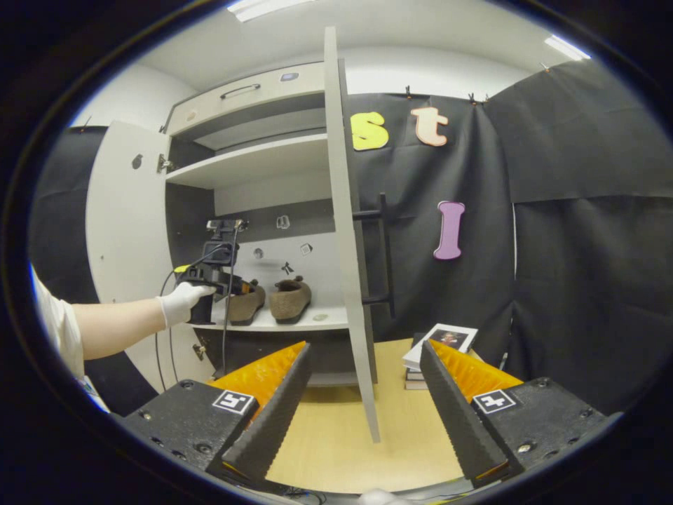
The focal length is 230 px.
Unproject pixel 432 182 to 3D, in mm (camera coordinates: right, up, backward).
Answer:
(433, 373, -917)

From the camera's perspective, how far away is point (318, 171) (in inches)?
27.80

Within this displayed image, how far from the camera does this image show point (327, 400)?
53.1 centimetres

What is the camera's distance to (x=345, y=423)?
42.4 cm

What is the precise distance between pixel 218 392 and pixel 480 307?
1.196m

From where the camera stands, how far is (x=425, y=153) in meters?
0.902

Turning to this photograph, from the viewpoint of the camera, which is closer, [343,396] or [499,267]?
[343,396]

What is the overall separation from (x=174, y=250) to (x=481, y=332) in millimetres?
1400

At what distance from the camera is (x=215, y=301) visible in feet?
2.244

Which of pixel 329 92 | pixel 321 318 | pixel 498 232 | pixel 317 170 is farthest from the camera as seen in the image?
pixel 498 232

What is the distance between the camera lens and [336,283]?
75.3 cm

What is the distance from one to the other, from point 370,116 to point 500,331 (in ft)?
4.852

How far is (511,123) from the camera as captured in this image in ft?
2.167

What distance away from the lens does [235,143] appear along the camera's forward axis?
67.3 cm

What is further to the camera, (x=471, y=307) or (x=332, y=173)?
(x=471, y=307)

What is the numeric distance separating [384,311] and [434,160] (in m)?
0.850

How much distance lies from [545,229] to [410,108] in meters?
0.937

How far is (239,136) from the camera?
2.030ft

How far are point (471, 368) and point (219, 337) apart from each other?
748 mm

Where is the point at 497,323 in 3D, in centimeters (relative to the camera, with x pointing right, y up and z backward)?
(86.2, -44.1, -92.9)

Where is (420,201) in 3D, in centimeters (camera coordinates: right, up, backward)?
(37.0, 26.2, -93.2)

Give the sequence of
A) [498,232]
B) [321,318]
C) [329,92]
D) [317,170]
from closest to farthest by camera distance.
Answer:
[329,92] < [321,318] < [317,170] < [498,232]

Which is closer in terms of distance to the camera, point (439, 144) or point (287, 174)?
point (287, 174)
